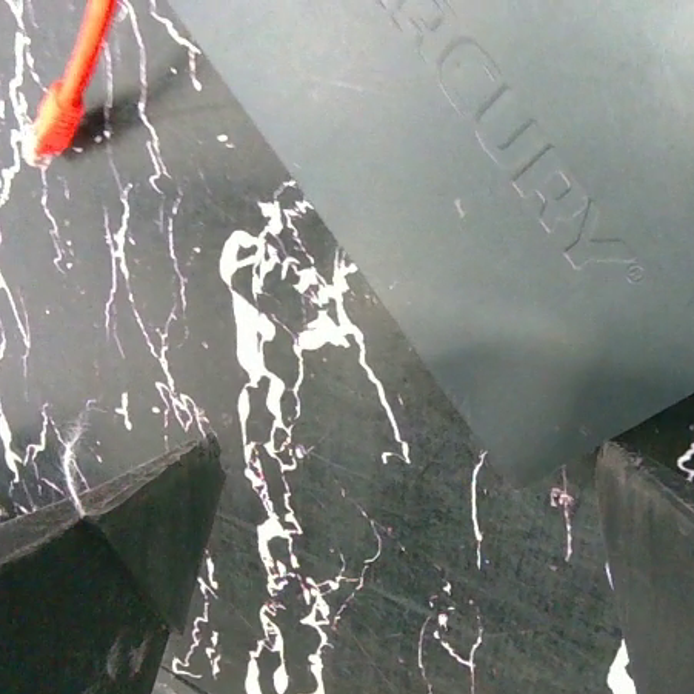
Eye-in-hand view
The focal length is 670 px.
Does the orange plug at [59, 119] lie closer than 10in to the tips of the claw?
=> yes
